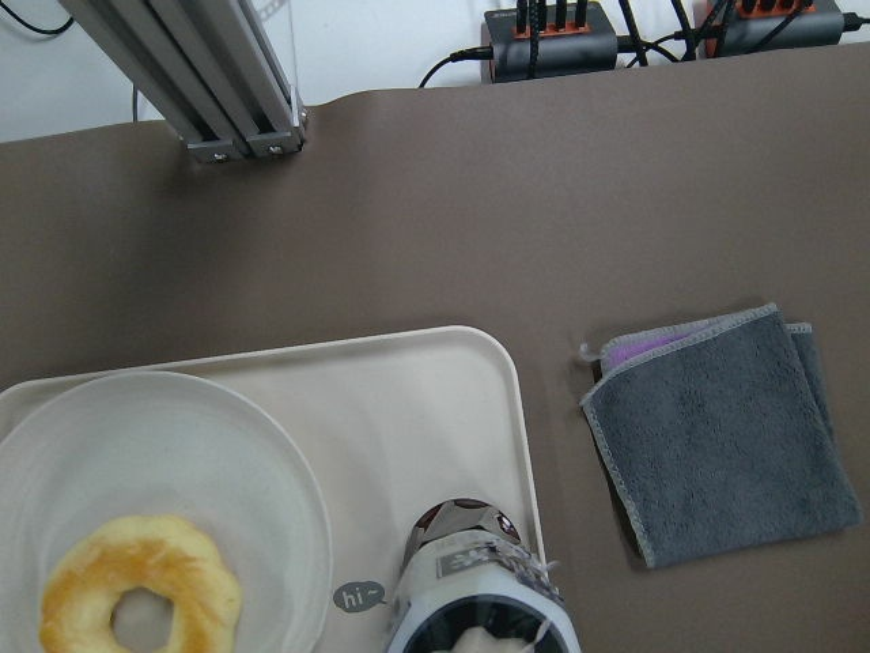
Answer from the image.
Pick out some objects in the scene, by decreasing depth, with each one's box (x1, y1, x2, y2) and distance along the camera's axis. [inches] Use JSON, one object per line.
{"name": "black USB hub", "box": [719, 0, 846, 56], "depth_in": 17.7}
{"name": "black USB hub", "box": [484, 1, 617, 83], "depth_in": 17.4}
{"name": "beige tray", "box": [0, 326, 544, 653], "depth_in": 14.2}
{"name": "white plate", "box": [0, 371, 332, 653], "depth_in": 14.0}
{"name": "gray cloth", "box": [582, 305, 862, 567], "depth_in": 13.9}

